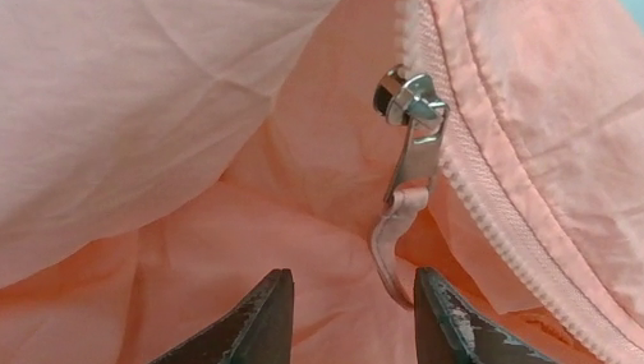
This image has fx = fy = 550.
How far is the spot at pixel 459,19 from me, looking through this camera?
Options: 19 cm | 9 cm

9 cm

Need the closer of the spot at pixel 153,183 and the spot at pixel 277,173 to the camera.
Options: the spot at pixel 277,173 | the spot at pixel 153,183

the spot at pixel 153,183

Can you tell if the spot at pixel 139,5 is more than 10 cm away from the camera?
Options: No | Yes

No

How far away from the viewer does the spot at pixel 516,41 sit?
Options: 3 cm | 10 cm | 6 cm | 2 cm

10 cm

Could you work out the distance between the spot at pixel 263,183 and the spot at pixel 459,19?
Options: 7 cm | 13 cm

13 cm

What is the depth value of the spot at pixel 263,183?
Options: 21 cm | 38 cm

21 cm

